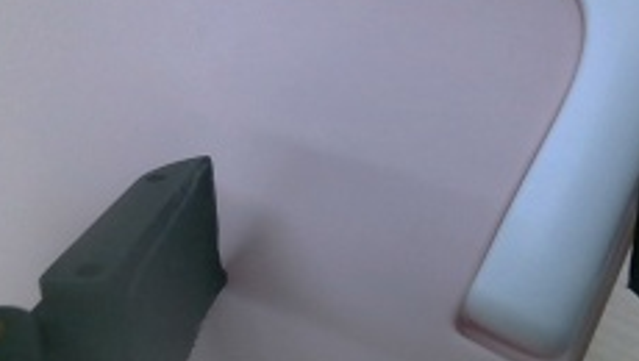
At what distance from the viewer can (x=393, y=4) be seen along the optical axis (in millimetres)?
119

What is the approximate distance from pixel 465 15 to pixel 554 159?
36 millimetres

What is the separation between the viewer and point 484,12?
0.368 ft

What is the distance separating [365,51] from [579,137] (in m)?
0.043

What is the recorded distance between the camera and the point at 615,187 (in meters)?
0.091

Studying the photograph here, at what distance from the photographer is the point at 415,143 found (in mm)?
103

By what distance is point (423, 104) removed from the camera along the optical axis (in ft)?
0.349

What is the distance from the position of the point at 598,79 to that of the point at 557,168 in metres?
0.018

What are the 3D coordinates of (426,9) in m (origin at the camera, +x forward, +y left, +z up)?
(0.116, -0.021, 0.034)

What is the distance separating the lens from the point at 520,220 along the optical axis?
3.63 inches

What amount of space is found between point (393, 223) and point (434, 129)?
0.018 m

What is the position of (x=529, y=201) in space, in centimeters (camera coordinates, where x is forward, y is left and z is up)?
(9.3, -3.3, -0.3)

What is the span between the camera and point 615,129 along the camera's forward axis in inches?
3.69

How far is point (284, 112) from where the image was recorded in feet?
0.376

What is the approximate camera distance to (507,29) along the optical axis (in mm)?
109

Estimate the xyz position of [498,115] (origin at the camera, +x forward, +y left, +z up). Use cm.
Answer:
(10.1, -3.1, 1.1)

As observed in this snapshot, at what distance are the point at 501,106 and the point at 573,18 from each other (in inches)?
0.95

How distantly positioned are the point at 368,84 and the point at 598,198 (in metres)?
0.045
